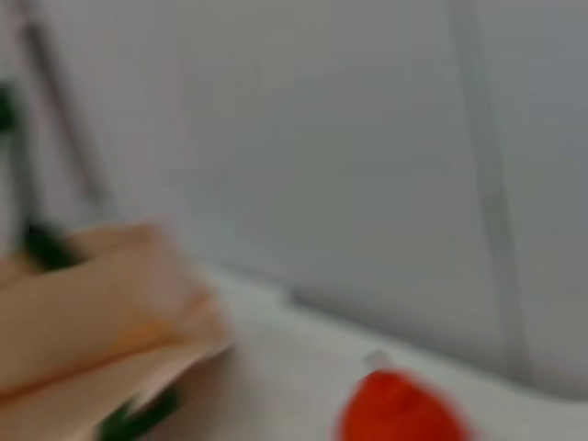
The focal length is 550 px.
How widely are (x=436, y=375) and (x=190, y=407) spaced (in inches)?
8.64

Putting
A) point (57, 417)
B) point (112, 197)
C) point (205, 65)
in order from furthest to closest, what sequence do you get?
point (112, 197)
point (205, 65)
point (57, 417)

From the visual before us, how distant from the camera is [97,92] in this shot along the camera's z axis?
0.897 m

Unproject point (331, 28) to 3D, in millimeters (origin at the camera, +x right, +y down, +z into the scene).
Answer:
(28, -173, 498)

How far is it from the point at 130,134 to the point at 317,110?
1.399 ft

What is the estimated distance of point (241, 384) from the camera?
0.522 metres

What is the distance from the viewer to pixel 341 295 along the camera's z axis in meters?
0.631

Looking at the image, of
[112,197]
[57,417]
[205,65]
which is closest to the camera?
[57,417]

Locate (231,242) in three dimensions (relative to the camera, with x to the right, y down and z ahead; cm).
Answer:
(-9.4, 2.8, 76.9)

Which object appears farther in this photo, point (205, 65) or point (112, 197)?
point (112, 197)

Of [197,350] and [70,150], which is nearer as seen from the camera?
[197,350]

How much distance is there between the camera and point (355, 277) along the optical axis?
1.978 ft

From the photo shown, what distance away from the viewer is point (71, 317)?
48.1 cm

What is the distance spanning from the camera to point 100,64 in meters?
0.853

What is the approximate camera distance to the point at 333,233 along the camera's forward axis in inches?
23.74

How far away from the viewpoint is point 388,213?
53.2 centimetres

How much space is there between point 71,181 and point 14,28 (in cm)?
27.9

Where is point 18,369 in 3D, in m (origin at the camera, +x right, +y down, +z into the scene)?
(-0.235, 0.124, 0.470)

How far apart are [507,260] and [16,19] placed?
3.005 ft

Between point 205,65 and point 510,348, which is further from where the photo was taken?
point 205,65

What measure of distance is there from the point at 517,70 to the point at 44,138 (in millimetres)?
844

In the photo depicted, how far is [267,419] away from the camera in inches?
18.39

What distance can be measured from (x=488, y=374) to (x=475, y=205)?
14.6cm
